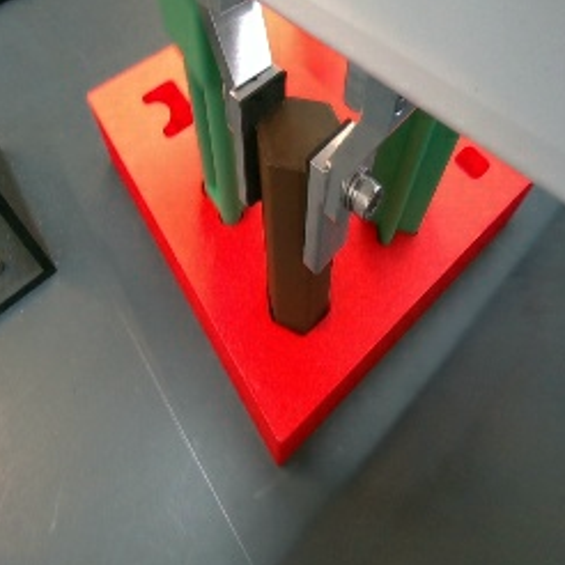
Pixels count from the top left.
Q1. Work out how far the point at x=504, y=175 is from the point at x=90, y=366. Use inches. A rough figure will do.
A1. ~11 in

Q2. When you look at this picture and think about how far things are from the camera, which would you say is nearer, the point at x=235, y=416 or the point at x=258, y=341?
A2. The point at x=258, y=341

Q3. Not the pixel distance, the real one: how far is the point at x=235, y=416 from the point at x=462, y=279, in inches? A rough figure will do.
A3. ~7 in

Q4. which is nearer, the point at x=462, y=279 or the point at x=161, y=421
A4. The point at x=161, y=421

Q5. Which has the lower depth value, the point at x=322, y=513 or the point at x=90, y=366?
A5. The point at x=322, y=513

